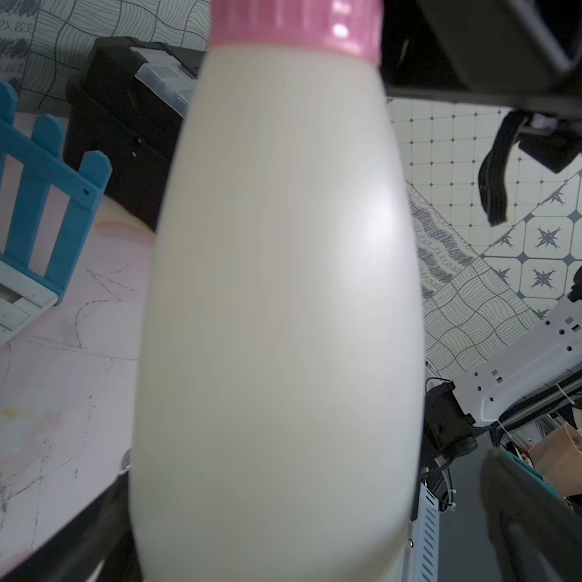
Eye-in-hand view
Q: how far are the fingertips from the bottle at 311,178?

~3.1 inches

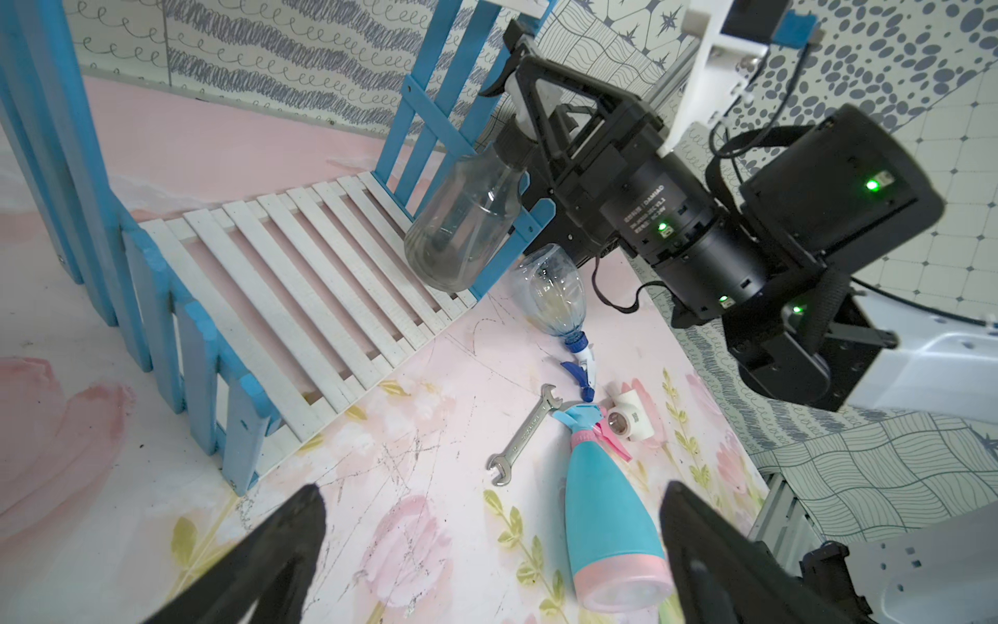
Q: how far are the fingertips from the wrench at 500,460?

~11.2 inches

